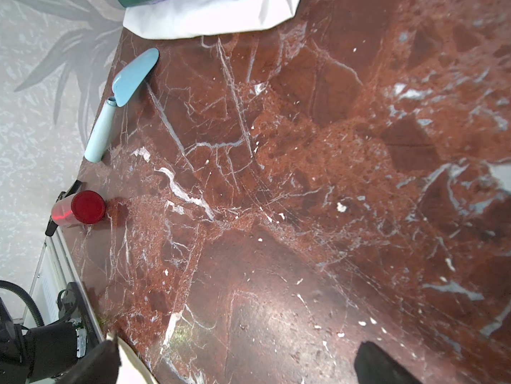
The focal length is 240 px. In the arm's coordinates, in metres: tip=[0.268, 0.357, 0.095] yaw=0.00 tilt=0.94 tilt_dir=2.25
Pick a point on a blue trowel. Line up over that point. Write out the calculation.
Blue trowel: at (122, 101)
Where the gripper would land: (315, 317)
Error right in the image ≈ -0.245 m
Error up in the image ≈ 0.245 m
Image right, in the arm's axes = (cos(yaw), sin(yaw)) = (cos(0.00), sin(0.00)) = (1.000, 0.000)
Image up, in the arm's axes = (-sin(yaw), cos(yaw)) = (0.000, 1.000)
Move = error right · image right + error up · image up = -0.245 · (1.000, 0.000) + 0.245 · (0.000, 1.000) = (-0.245, 0.245) m
Goal = tip + move = (0.268, 0.357) + (-0.245, 0.245) = (0.023, 0.602) m
Length of the move = √((-0.245)² + 0.245²) = 0.346 m
Already lined up (within 0.02 m)? 0.346 ≥ 0.02, so no
